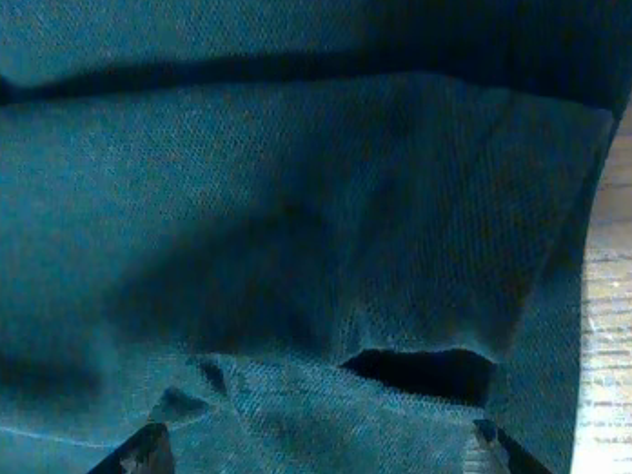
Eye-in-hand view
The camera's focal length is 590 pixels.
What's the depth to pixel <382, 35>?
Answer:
about 10.5 centimetres
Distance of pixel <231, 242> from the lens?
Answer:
about 11.9 centimetres
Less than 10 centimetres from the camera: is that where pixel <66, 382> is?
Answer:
no
